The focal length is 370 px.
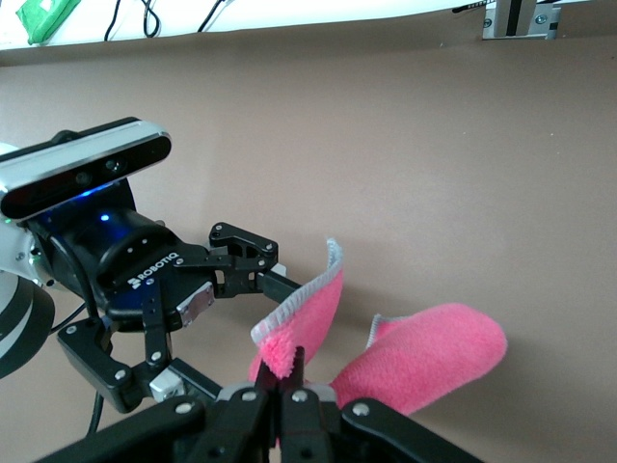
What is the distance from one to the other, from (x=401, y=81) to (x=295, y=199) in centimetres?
22.2

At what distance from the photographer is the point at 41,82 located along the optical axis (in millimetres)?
859

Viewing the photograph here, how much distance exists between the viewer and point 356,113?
53.6cm

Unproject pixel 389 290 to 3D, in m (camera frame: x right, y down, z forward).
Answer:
(0.103, 0.076, 0.489)

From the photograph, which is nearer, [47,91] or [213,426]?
[213,426]

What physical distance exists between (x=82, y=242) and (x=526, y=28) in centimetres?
52.4

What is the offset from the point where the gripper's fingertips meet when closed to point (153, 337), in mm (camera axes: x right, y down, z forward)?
(-84, 3, 61)

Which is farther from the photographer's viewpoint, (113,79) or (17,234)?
(113,79)

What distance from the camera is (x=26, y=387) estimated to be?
761 mm

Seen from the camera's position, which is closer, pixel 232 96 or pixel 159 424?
pixel 159 424

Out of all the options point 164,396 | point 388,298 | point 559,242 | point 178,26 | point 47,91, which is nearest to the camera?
point 164,396

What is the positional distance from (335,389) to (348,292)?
291mm

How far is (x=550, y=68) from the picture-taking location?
1.451 feet

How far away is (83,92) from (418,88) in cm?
70.8

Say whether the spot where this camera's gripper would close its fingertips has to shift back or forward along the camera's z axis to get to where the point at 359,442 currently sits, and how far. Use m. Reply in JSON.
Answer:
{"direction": "back", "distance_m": 0.060}

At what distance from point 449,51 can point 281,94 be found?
25.1 centimetres

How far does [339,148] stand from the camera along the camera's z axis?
541mm

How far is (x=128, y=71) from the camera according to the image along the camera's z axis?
2.442 feet

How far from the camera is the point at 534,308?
0.421 metres

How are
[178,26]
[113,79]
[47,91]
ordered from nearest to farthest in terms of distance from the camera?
1. [178,26]
2. [113,79]
3. [47,91]

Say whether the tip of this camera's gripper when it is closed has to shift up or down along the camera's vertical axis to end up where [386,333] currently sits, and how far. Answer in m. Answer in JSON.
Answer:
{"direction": "down", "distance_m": 0.021}

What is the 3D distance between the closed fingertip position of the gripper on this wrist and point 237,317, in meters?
0.431

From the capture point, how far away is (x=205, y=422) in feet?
0.362

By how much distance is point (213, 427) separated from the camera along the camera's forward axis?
0.100 m

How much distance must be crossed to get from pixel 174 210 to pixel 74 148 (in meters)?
0.431

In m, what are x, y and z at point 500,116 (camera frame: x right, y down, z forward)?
(0.235, -0.145, 0.459)

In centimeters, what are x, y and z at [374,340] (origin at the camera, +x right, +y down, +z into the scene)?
(4.7, 8.0, 27.8)
